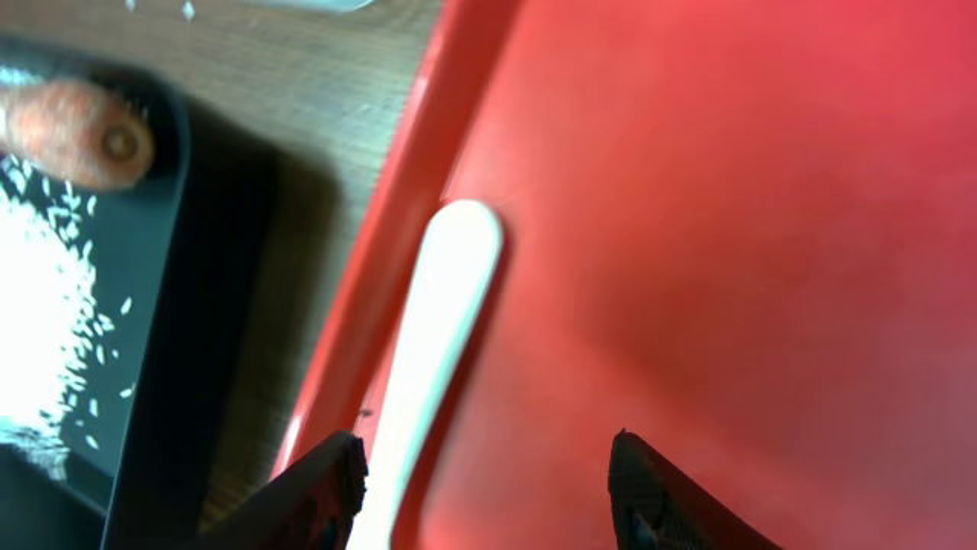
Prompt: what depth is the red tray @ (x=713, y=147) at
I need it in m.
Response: 0.126

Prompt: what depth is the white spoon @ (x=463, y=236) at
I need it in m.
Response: 0.143

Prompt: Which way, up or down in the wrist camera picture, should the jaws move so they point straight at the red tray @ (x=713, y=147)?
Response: up

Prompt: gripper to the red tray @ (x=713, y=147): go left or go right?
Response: right

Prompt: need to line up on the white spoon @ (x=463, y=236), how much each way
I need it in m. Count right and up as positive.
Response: (-0.006, 0.022)

